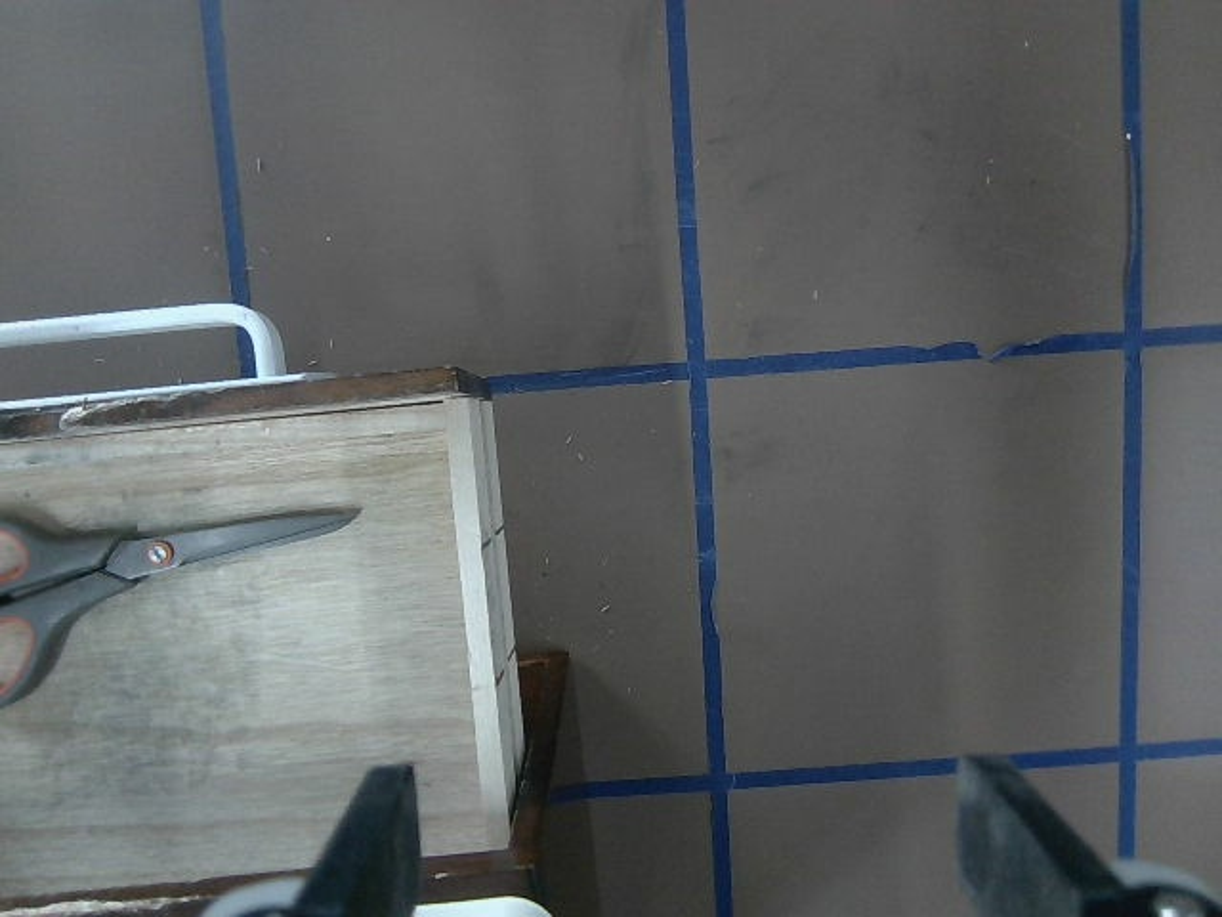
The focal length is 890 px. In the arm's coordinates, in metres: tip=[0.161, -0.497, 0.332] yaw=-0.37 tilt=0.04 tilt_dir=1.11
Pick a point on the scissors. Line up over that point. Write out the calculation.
Scissors: at (52, 574)
Spot straight below the gripper: (639, 526)
Gap right in the picture ~ -0.245 m
Gap up in the picture ~ 0.005 m (as if seen from straight overhead; perspective puts the point's pixel below the landing spot)
Picture right, in the arm's axes = (cos(yaw), sin(yaw)) = (cos(-0.37), sin(-0.37)) = (0.932, -0.362)
Picture up, in the arm's axes = (-sin(yaw), cos(yaw)) = (0.362, 0.932)
Move = gap right * picture right + gap up * picture up = -0.245 * (0.932, -0.362) + 0.005 * (0.362, 0.932) = (-0.227, 0.093) m
Goal = tip + move = (0.161, -0.497) + (-0.227, 0.093) = (-0.066, -0.404) m
Length of the move = sqrt((-0.227)**2 + 0.093**2) = 0.245 m
Lined up to begin with (within 0.02 m)? 0.245 >= 0.02, so no
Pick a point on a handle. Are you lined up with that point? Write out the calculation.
Handle: at (210, 314)
Spot straight below the gripper: (639, 526)
Gap right in the picture ~ -0.162 m
Gap up in the picture ~ 0.106 m
Picture right, in the arm's axes = (cos(yaw), sin(yaw)) = (cos(-0.37), sin(-0.37)) = (0.932, -0.362)
Picture up, in the arm's axes = (-sin(yaw), cos(yaw)) = (0.362, 0.932)
Move = gap right * picture right + gap up * picture up = -0.162 * (0.932, -0.362) + 0.106 * (0.362, 0.932) = (-0.113, 0.157) m
Goal = tip + move = (0.161, -0.497) + (-0.113, 0.157) = (0.048, -0.340) m
Length of the move = sqrt((-0.113)**2 + 0.157**2) = 0.193 m
Lined up (within 0.02 m)? 0.193 >= 0.02, so no
